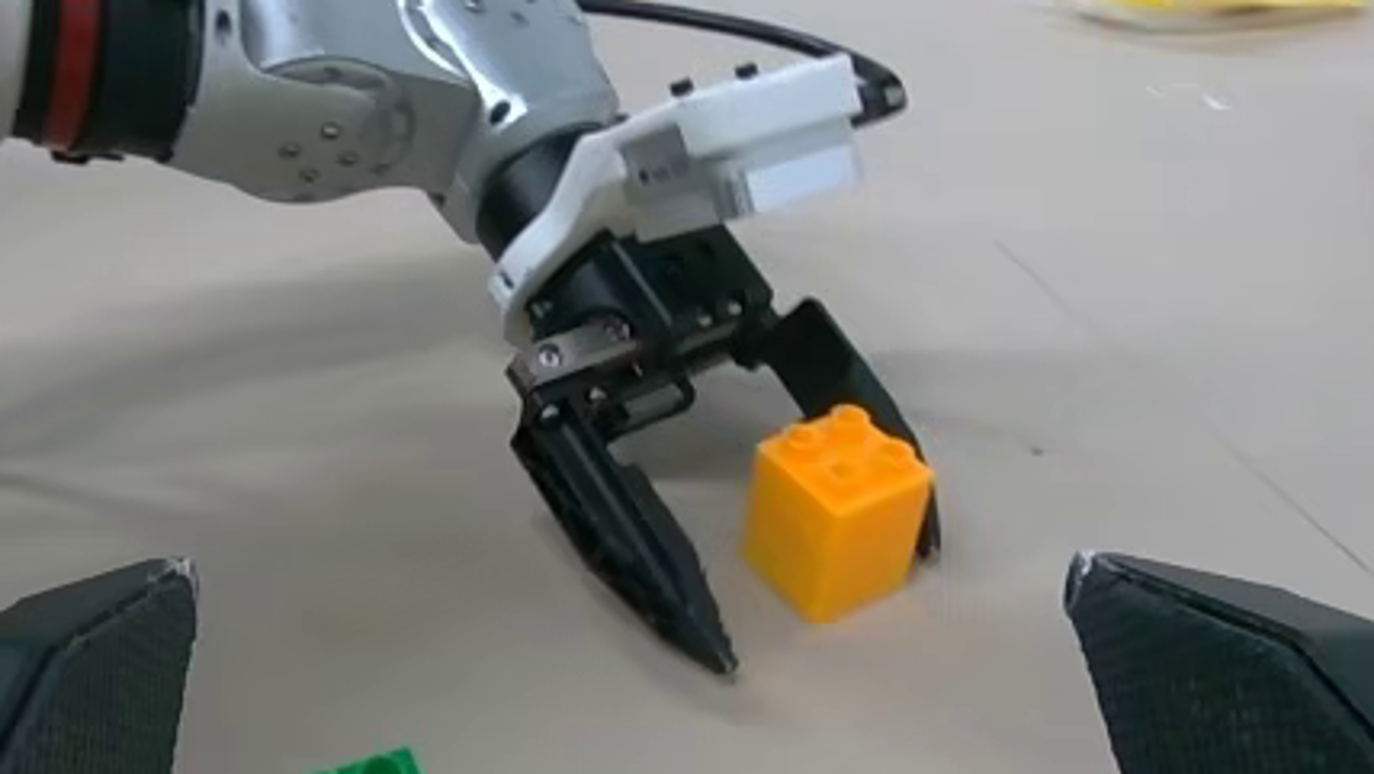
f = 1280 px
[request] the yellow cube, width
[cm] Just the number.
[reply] 4.1
